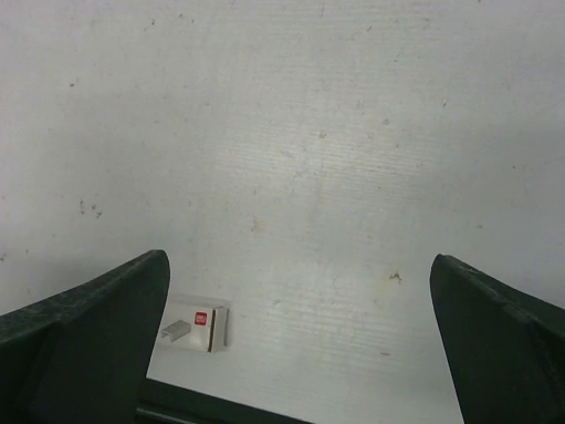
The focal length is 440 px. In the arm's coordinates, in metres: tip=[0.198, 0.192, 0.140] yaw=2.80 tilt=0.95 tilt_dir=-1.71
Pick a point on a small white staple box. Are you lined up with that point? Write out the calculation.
Small white staple box: at (190, 326)
Going straight down, the gripper lands at: (358, 247)
Error right in the picture ≈ -0.112 m
Error up in the picture ≈ -0.053 m
Picture right, in the arm's axes = (cos(yaw), sin(yaw)) = (cos(2.80), sin(2.80)) = (-0.942, 0.335)
Picture up, in the arm's axes = (-sin(yaw), cos(yaw)) = (-0.335, -0.942)
Move = error right * picture right + error up * picture up = -0.112 * (-0.942, 0.335) + (-0.053) * (-0.335, -0.942) = (0.123, 0.012) m
Goal = tip + move = (0.198, 0.192) + (0.123, 0.012) = (0.321, 0.204) m
Length of the move = sqrt(0.123^2 + 0.012^2) = 0.124 m
Lined up (within 0.02 m)? 0.124 >= 0.02, so no
